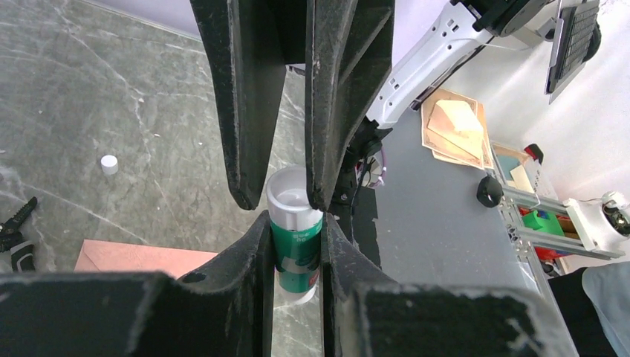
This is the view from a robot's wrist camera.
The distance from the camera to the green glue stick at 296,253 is 4.9 inches.
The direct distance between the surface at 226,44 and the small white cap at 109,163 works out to 17.1 inches.
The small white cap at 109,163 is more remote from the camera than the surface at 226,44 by 13.8 inches.
